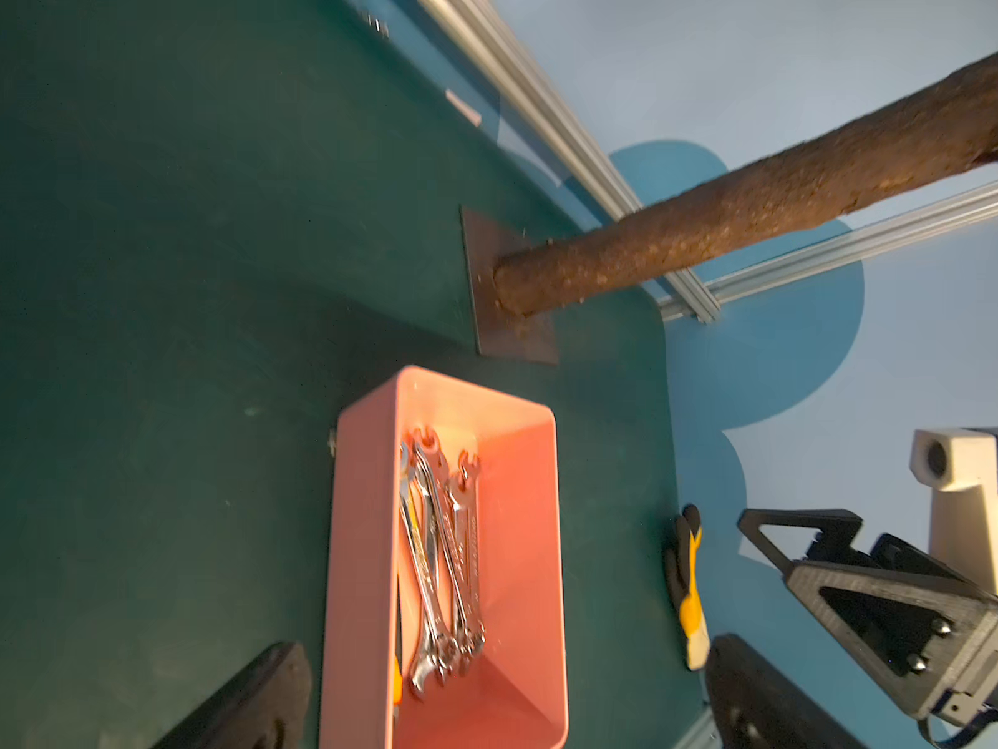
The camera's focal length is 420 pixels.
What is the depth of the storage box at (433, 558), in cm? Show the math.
Physical size ~ 16.5 cm
Endpoints: (330, 558), (560, 558)
Size in pixels = 560 - 330 = 230 px
Distance = focal length * physical size / size in pixels = 420 * 16.5 / 230 = 30.1 cm
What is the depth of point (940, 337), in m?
0.600
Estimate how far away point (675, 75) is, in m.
0.444
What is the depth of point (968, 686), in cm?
19.3
